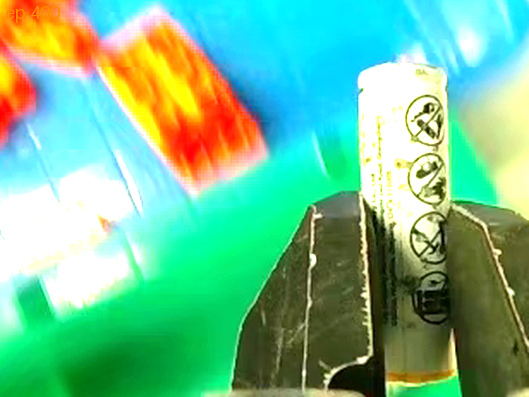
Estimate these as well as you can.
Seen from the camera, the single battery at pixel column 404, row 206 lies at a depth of 9.9 cm.
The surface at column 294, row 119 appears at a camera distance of 25.6 cm.
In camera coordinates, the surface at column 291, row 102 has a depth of 25.8 cm.
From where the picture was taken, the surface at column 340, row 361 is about 6.3 cm away.
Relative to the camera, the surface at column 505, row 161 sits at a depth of 24.4 cm.
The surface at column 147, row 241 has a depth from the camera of 18.3 cm.
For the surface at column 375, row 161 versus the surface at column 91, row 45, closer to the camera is the surface at column 375, row 161.
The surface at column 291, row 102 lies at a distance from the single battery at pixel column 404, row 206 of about 16.4 cm.
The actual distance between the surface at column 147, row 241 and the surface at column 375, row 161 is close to 9.6 cm.
